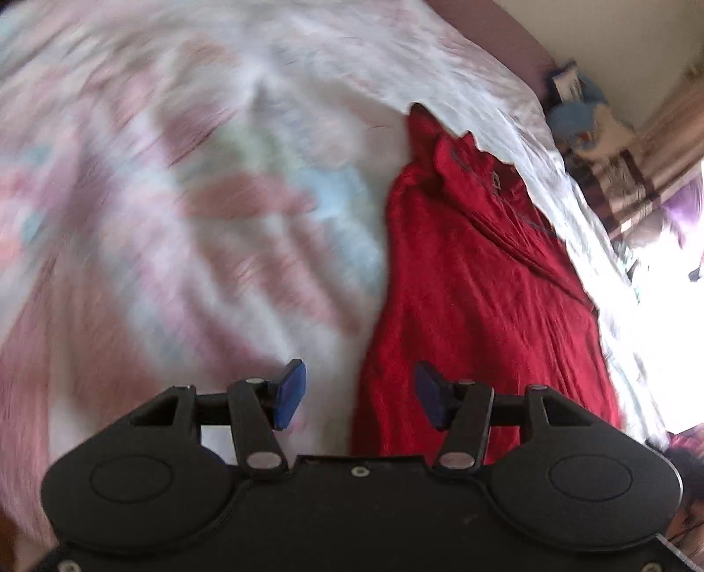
(1) Would you say the spot at (112, 214) is behind the spot at (573, 192), depth-wise, from the camera's view? Format: JSON
Solution: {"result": false}
(2) Would you say the spot at (325, 193) is behind the spot at (623, 125), depth-wise, from the camera's view? Format: JSON
Solution: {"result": false}
(3) Would you say the spot at (565, 350) is behind the spot at (343, 276), depth-wise, from the camera's view? Format: JSON
Solution: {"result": true}
(4) Say whether the spot at (358, 261) is located less than 0.5 metres from the camera that shot this. Format: JSON
Solution: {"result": true}
(5) How far off is the spot at (565, 350) from the spot at (343, 276) in meters? Format: JSON
Solution: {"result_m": 0.30}
